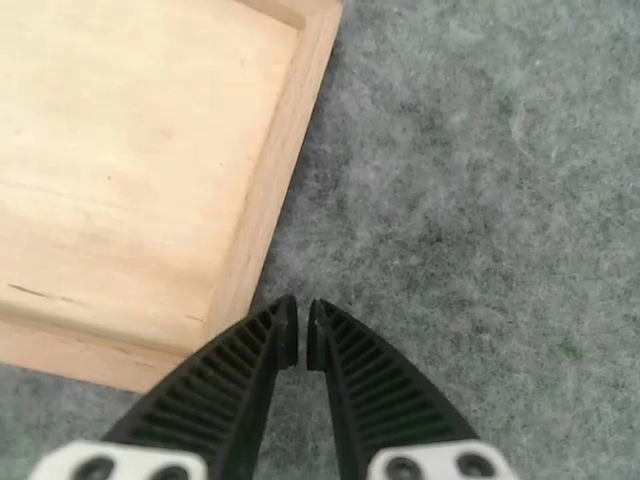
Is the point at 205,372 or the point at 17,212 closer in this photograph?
the point at 205,372

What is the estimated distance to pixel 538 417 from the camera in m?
0.156

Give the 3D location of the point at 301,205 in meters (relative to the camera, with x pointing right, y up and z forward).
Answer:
(-0.009, 0.011, 0.141)

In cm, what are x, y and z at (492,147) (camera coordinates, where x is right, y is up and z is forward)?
(5.7, 3.3, 16.0)

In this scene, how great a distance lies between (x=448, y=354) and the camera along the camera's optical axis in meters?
0.149

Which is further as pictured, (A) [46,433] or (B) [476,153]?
(B) [476,153]

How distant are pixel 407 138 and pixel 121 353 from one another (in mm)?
109

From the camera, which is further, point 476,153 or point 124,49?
point 476,153

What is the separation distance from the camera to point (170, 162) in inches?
5.08

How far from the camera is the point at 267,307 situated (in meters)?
0.120

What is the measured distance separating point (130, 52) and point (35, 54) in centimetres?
2.4

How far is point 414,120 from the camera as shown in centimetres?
15.4

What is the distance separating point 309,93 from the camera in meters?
0.140

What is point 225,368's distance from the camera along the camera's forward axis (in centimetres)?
9.7

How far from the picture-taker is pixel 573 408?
160 mm

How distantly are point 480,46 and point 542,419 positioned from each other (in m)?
0.133

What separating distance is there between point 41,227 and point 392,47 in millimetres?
120

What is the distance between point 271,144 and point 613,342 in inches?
5.62

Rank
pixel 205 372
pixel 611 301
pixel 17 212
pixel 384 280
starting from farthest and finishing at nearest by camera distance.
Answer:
1. pixel 611 301
2. pixel 384 280
3. pixel 17 212
4. pixel 205 372

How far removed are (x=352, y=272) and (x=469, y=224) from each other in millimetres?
45

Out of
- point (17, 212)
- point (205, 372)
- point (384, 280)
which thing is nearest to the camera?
point (205, 372)

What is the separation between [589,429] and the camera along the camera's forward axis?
16.1 centimetres

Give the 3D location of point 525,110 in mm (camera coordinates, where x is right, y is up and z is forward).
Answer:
(71, 47, 165)
